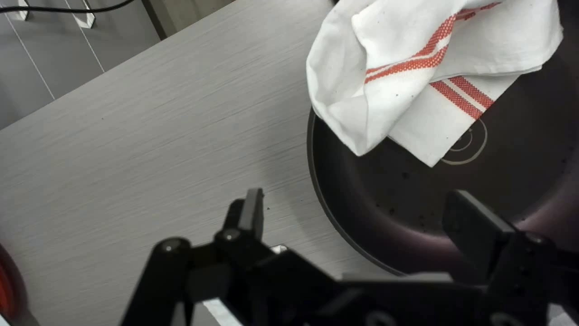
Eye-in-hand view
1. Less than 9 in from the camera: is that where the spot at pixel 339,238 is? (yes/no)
No.
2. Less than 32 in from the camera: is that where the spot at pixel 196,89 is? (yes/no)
Yes.
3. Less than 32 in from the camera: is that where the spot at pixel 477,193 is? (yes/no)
Yes.
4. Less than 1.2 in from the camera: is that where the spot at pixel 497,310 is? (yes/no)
No.
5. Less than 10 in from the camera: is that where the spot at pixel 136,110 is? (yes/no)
No.
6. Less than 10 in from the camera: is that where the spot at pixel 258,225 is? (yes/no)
Yes.
